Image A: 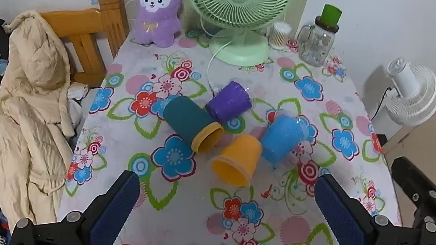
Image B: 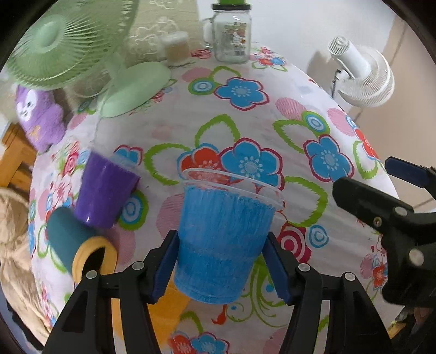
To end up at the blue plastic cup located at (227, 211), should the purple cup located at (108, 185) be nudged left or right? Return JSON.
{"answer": "right"}
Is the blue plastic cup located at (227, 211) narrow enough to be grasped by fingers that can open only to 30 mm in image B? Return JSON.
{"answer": false}
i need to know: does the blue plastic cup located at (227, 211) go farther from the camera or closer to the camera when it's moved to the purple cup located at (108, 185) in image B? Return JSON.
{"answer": "farther"}
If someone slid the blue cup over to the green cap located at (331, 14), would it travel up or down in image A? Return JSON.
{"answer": "up"}
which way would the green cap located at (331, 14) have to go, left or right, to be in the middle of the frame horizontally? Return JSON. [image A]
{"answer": "left"}
